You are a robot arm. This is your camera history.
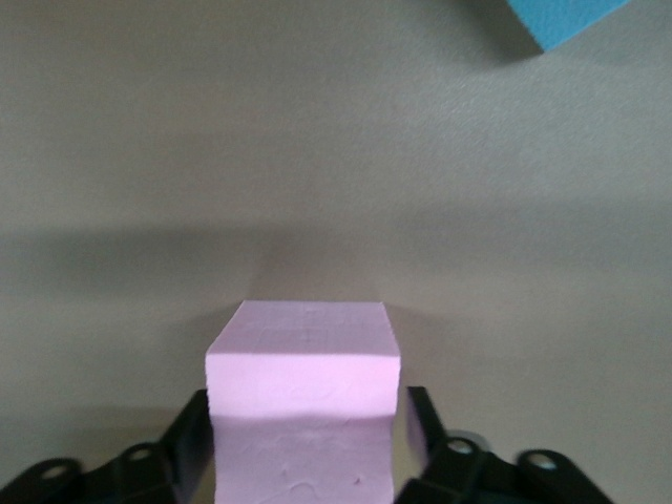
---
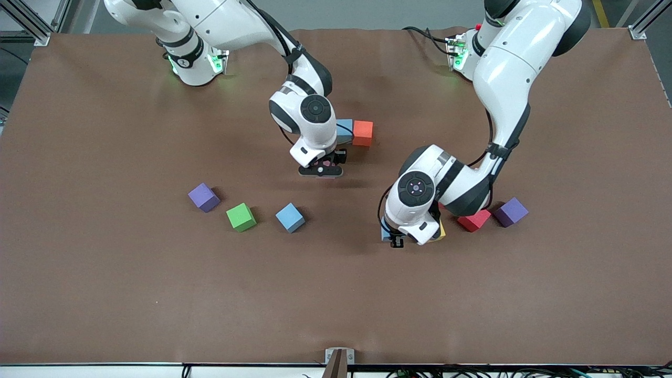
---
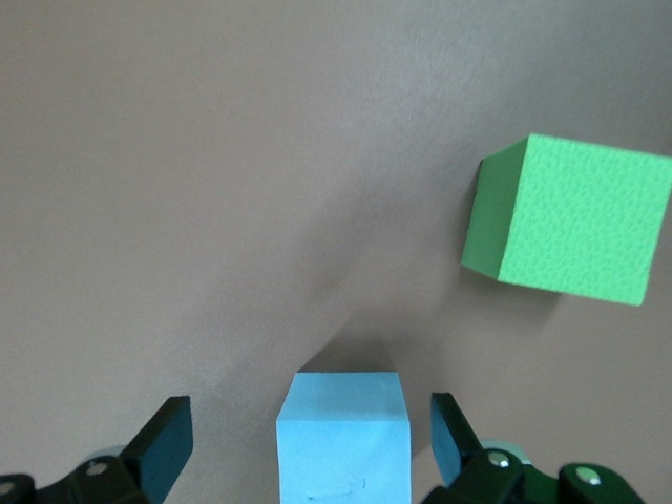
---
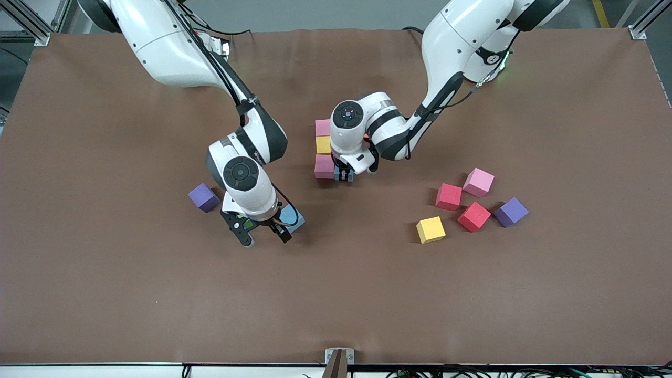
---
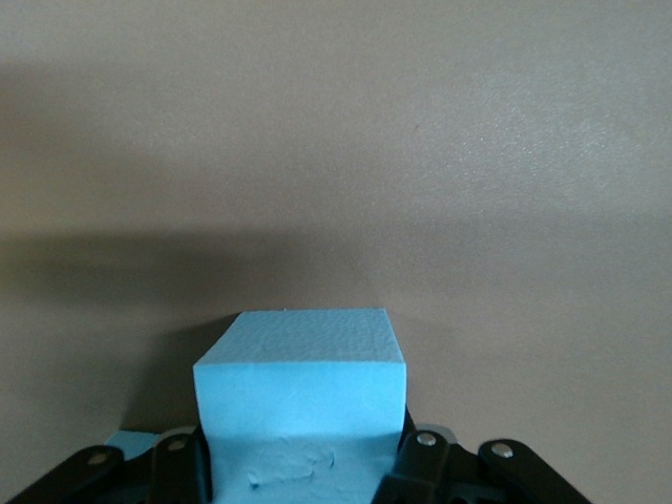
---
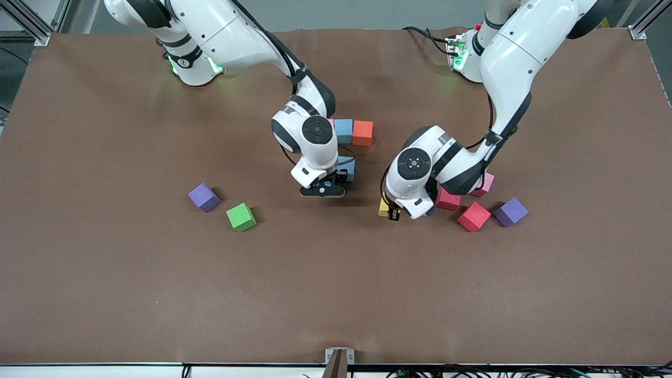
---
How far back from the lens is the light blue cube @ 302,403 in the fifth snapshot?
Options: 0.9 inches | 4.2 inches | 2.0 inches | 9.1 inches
4.2 inches
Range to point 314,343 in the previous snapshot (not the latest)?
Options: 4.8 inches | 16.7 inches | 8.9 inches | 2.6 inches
4.8 inches
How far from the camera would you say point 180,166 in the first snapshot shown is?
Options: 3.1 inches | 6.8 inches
6.8 inches
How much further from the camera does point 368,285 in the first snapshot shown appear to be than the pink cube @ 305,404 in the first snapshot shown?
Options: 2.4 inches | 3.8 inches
2.4 inches
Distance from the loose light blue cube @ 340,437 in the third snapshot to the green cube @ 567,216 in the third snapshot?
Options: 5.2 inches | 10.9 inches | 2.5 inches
5.2 inches
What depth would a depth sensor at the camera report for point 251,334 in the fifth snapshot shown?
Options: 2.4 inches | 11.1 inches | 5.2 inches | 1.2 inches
5.2 inches
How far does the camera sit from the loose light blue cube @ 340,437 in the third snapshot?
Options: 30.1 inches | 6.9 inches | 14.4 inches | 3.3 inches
6.9 inches
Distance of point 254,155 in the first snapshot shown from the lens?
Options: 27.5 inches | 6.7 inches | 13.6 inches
6.7 inches
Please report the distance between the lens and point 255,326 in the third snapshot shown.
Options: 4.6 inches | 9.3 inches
9.3 inches
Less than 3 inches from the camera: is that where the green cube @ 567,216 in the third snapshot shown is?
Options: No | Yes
No
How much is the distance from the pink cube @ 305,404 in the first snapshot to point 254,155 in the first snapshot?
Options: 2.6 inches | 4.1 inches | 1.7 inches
4.1 inches
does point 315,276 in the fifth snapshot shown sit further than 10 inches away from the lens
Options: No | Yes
No
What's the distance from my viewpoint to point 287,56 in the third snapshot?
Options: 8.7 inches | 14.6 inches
8.7 inches
